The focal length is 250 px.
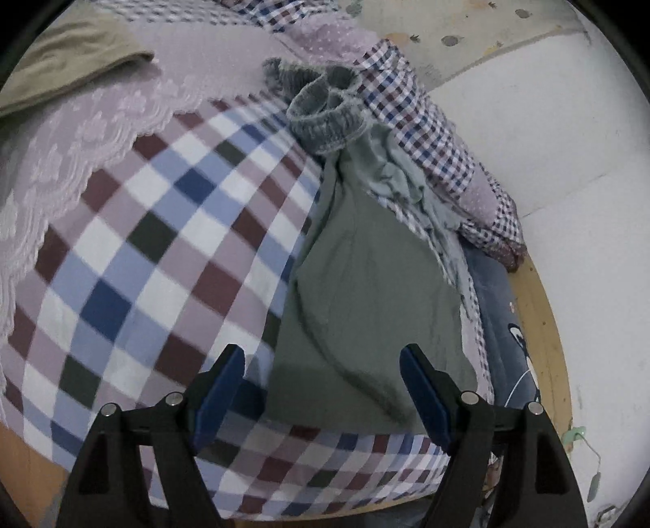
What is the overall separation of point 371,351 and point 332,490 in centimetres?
14.5

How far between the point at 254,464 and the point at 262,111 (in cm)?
35.0

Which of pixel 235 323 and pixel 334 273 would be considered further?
pixel 334 273

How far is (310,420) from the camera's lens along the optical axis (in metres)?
0.156

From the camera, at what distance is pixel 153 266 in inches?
4.44

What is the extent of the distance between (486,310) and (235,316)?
1.067m

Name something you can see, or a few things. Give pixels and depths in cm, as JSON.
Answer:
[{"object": "checked woven bedspread", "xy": [142, 252], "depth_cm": 11.0}]

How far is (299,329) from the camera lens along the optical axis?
17.2 cm

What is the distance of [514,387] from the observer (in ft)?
2.020

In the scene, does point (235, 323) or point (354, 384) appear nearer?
point (235, 323)

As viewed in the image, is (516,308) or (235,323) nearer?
(235,323)

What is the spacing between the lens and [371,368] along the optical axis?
0.209 meters

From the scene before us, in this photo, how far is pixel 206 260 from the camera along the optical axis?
13.5 centimetres

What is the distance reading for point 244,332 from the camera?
0.464 feet

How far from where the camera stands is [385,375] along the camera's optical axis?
0.720ft

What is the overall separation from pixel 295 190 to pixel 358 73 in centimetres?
29.1

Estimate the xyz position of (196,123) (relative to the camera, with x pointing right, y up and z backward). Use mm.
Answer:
(-98, 126, -151)

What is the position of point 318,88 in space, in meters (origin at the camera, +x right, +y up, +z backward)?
(-0.002, 0.268, -0.269)
